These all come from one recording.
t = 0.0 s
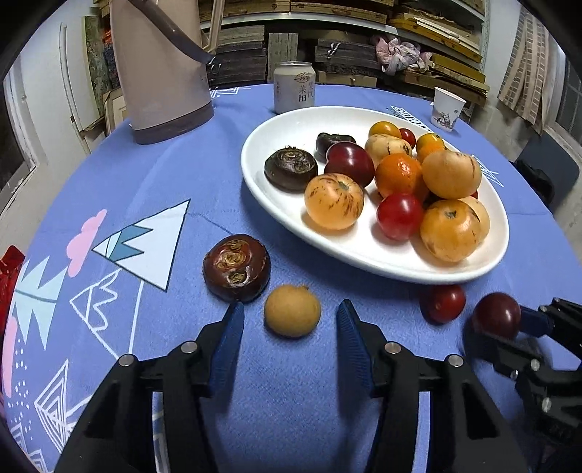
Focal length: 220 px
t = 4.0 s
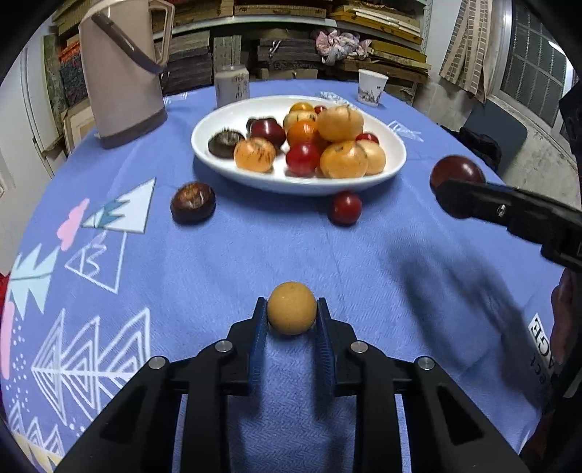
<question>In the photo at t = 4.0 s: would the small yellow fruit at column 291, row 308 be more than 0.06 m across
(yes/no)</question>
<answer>no</answer>
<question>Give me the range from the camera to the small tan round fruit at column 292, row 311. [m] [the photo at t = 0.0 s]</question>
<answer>0.103 m</answer>
